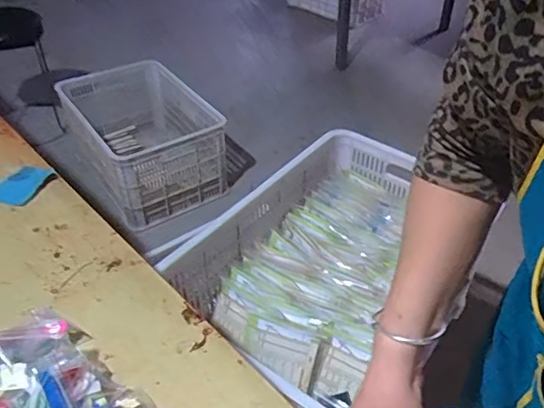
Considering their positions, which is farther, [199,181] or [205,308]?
[199,181]

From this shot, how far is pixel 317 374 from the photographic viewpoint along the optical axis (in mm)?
920

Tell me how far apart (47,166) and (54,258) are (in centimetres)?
21.5

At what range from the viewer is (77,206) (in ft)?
2.69

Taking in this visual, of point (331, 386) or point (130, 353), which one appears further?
point (331, 386)

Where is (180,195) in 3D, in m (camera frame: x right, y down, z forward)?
(-0.329, -0.032, 1.873)

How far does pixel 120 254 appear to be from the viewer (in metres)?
0.73

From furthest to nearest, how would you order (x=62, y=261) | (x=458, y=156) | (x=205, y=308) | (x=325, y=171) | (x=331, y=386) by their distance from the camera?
1. (x=325, y=171)
2. (x=205, y=308)
3. (x=331, y=386)
4. (x=62, y=261)
5. (x=458, y=156)

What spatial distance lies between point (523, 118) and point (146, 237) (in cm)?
172.2

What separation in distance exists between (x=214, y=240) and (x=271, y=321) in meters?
0.18

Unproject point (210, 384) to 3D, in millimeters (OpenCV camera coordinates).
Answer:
(-69, 204, 585)

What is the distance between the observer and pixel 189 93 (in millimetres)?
2178

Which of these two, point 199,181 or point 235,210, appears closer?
point 235,210

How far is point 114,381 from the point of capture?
23.17 inches

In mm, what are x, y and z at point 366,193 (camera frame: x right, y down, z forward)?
(224, -25, 1175)

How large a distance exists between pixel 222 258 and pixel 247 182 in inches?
44.34

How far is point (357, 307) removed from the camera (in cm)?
93.1

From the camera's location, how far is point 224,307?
1.01 m

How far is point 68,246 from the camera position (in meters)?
0.76

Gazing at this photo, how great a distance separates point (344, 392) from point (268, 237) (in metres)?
0.34

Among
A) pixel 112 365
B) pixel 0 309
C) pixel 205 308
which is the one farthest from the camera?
pixel 205 308

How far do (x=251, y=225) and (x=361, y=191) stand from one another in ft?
0.98

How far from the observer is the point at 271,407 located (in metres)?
0.57
